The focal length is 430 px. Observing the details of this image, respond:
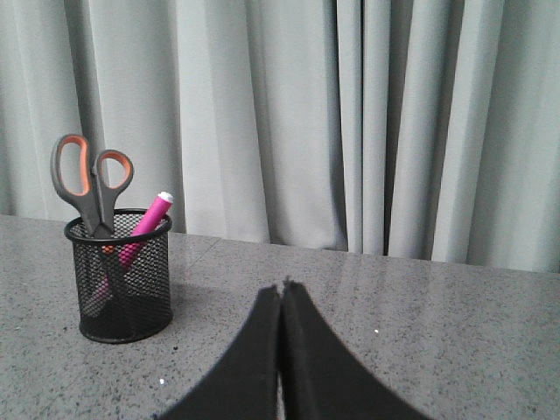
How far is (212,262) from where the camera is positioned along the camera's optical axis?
1.799 feet

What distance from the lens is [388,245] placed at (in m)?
0.614

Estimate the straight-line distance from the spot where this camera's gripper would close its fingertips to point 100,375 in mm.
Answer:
276

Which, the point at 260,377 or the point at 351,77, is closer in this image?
the point at 260,377

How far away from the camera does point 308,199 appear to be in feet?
2.080

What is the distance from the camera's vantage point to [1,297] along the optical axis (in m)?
0.441

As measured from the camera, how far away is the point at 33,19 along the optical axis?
58.8 centimetres

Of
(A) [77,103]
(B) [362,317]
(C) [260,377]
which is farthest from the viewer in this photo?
(A) [77,103]

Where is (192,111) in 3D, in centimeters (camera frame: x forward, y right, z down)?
(59.8, -12.7, -12.5)

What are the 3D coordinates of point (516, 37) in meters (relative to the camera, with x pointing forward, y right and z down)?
(0.528, 0.285, -0.200)

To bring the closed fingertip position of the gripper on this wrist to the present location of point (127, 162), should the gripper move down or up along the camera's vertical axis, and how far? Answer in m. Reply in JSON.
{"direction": "up", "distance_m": 0.071}

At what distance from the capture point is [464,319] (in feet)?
1.419

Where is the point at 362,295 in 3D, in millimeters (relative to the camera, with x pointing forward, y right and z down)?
(478, 88, 105)

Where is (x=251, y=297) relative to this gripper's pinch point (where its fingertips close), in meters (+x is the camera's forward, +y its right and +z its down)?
(0.346, -0.035, 0.073)

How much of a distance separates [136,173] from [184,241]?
130mm

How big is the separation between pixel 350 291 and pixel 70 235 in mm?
292

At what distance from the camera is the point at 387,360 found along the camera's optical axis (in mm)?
365

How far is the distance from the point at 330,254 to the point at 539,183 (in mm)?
280

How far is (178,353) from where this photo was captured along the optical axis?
361 millimetres

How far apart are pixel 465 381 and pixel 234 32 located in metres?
0.472

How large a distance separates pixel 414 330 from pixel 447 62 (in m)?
0.342

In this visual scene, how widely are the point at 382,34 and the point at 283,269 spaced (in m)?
0.315

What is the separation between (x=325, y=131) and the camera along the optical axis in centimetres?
58.9

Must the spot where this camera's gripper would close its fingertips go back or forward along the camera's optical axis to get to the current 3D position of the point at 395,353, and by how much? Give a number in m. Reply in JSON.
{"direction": "forward", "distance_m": 0.258}

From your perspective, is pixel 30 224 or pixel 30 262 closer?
pixel 30 262

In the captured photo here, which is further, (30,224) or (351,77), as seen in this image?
(30,224)

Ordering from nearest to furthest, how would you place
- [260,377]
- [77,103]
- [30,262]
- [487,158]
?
1. [260,377]
2. [30,262]
3. [487,158]
4. [77,103]
